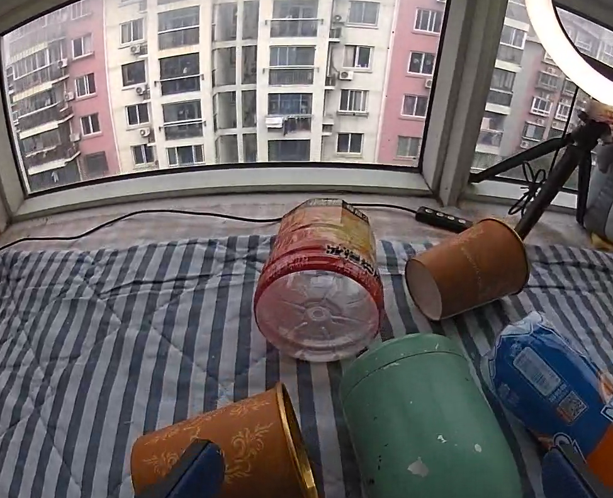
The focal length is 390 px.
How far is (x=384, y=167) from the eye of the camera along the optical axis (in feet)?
1.72

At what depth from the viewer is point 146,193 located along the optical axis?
506 millimetres

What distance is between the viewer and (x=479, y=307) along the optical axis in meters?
0.31

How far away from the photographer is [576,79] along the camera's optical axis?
31.8 cm

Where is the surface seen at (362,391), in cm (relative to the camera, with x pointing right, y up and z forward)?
(2.7, -7.0, 18.2)

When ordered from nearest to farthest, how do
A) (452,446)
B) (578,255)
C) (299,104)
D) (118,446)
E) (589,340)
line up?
1. (452,446)
2. (118,446)
3. (589,340)
4. (578,255)
5. (299,104)

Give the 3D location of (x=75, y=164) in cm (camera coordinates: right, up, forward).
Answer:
(-37.1, 15.1, 53.0)

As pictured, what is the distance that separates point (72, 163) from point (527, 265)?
2.055 feet

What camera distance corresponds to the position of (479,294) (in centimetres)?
27.4

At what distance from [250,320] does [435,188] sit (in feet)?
1.06

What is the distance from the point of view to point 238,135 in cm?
51.9

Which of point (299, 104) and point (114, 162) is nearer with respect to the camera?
point (299, 104)

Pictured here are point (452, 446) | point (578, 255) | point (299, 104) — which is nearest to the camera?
point (452, 446)

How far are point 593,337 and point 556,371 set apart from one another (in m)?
0.15

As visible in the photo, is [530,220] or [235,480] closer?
[235,480]

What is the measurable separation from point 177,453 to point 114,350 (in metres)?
0.16

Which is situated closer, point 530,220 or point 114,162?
point 530,220

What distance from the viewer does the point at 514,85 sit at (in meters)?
0.44

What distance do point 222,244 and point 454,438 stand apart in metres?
0.29

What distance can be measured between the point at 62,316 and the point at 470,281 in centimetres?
35.8

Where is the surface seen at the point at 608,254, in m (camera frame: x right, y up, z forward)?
(0.373, 0.011, 0.380)

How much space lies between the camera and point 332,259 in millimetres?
231

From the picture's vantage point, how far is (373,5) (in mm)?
408
